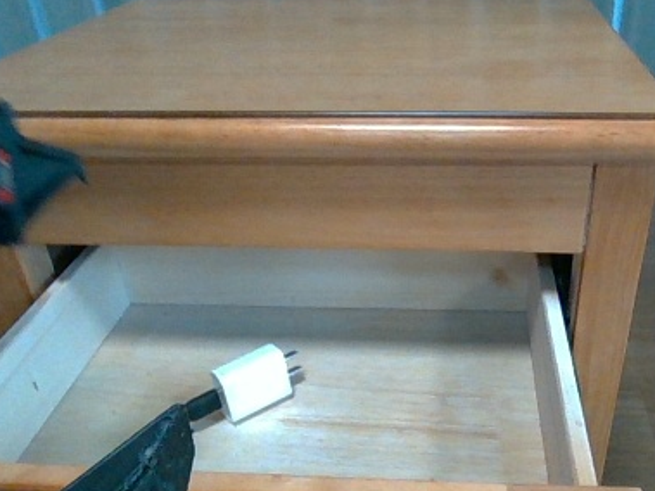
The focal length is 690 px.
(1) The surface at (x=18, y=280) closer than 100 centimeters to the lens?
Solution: yep
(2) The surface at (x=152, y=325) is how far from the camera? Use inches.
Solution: ~22 inches
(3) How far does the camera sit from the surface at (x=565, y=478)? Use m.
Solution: ~0.32 meters
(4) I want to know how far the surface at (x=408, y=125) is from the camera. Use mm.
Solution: ~376 millimeters
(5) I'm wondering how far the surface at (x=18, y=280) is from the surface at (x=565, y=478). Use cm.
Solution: ~38 centimeters
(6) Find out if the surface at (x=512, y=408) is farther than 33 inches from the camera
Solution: nope
